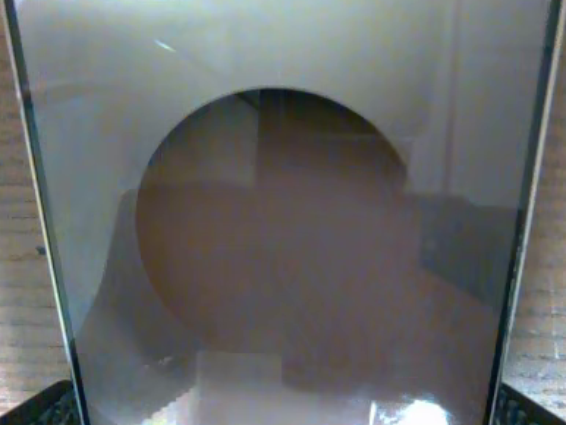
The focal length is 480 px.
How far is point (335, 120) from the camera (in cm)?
7.7
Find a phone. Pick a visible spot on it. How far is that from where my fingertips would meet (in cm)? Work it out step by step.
Where the fingertips would meet: pixel (280, 410), depth ≈ 9.5 cm
Phone: pixel (286, 125), depth ≈ 7.7 cm
Forward = object depth − fingertip depth = 7.7 − 9.5 = -1.8 cm
Right of the fingertips ≈ 0.1 cm
Down from the fingertips ≈ -5.3 cm
Straight-line distance = √(forward² + right² + down²) = √((-1.8)² + 0.1² + (-5.3)²) = 5.6 cm
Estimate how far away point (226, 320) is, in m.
0.089
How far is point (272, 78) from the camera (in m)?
0.075
